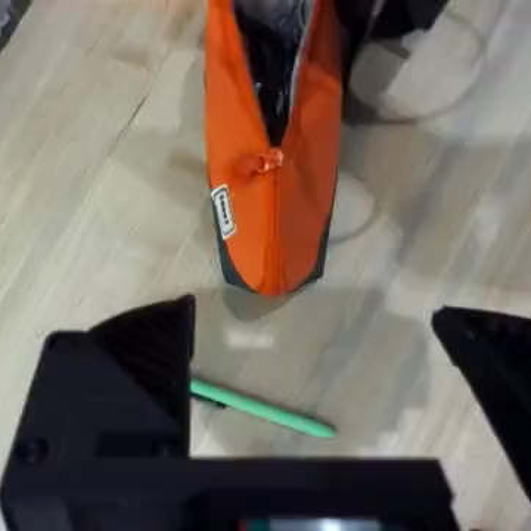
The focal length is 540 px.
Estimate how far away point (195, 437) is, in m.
0.42
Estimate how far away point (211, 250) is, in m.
0.44
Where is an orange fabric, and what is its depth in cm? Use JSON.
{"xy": [279, 177], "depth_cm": 34.3}
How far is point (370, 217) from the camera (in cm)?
42.8
